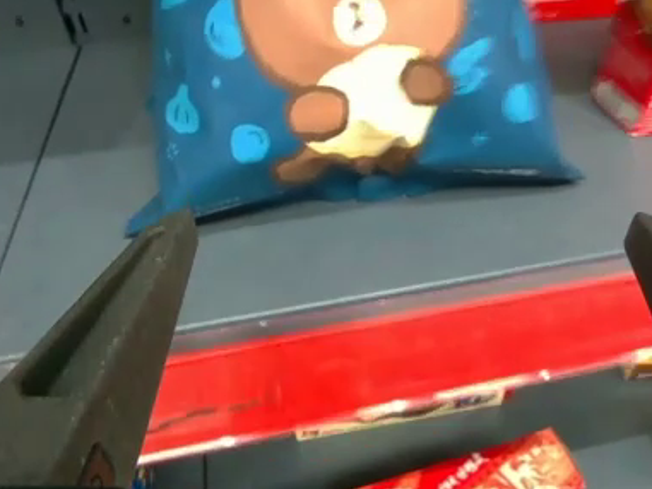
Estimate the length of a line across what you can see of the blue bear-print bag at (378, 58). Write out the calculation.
True span ≈ 16.6 cm
Edges: (155, 84), (534, 40)
Apparent span = sqrt((534 - 155)^2 + (84 - 40)^2) = 382 px
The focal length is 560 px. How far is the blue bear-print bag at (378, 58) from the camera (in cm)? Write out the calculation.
Distance from the camera = focal length * true span / apparent span = 560 * 16.6 / 382 = 24.3 cm
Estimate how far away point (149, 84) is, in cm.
36.4
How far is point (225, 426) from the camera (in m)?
0.220
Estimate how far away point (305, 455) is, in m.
0.633
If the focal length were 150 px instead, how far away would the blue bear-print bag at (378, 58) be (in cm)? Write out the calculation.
Distance from the camera = focal length * true span / apparent span = 150 * 16.6 / 382 = 6.5 cm
